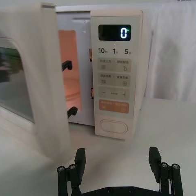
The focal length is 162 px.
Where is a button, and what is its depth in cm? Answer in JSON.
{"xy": [113, 126], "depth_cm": 32.6}
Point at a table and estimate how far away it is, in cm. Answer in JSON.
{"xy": [191, 134], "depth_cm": 37.3}
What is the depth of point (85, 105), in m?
0.33
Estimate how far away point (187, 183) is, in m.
0.26
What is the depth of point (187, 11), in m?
0.50
